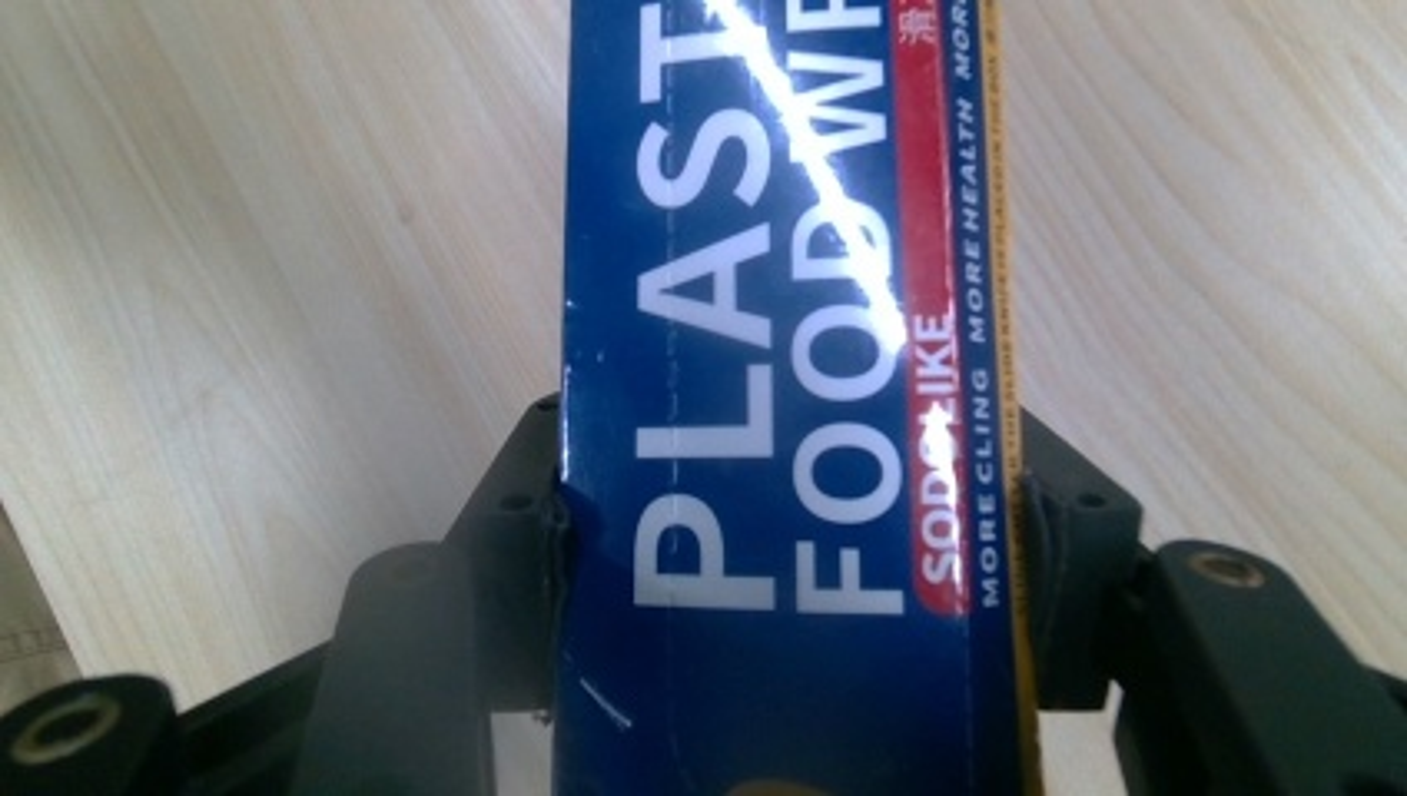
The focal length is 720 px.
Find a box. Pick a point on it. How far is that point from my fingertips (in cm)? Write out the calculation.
Where the fingertips would meet: at (758, 453), depth ≈ 11.2 cm
Box: at (794, 641), depth ≈ 7.0 cm
Forward = object depth - fingertip depth = 7.0 - 11.2 = -4.2 cm
Right of the fingertips ≈ 0.0 cm
Down from the fingertips ≈ 1.5 cm
Total distance = √(forward² + right² + down²) = √((-4.2)² + 0.0² + 1.5²) = 4.5 cm
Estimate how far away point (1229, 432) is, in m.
0.20
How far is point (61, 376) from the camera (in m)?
0.22
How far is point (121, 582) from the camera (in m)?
0.21
